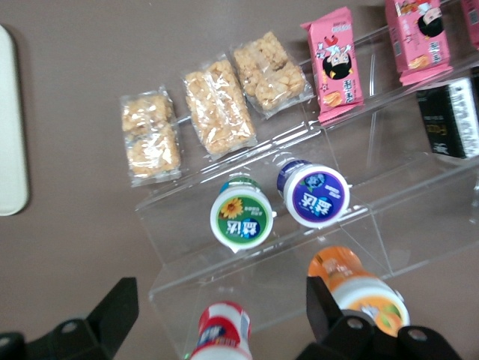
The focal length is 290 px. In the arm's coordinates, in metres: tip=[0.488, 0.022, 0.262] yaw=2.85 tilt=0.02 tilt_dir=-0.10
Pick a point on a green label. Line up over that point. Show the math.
Green label: at (243, 219)
Spot straight below the gripper: (233, 227)
Error right in the image: about 0.008 m
Error up in the image: about 0.007 m
Image right, in the arm's axes = (cos(yaw), sin(yaw)) = (cos(2.85), sin(2.85)) = (-0.958, 0.287)
Image up, in the arm's axes = (-sin(yaw), cos(yaw)) = (-0.287, -0.958)
Move = error right * image right + error up * image up = 0.008 * (-0.958, 0.287) + 0.007 * (-0.287, -0.958) = (-0.010, -0.004) m
Goal = tip + move = (0.488, 0.022) + (-0.010, -0.004) = (0.478, 0.018) m
Length of the move = sqrt((-0.010)^2 + (-0.004)^2) = 0.011 m
Lined up before the move (within 0.02 m)? 0.011 < 0.02, so yes
